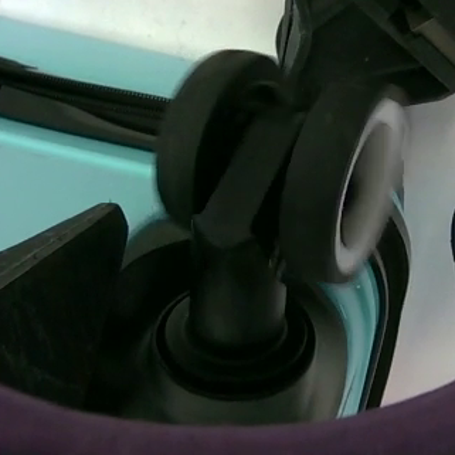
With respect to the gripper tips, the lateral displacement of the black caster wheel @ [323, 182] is 0.011m to the right.
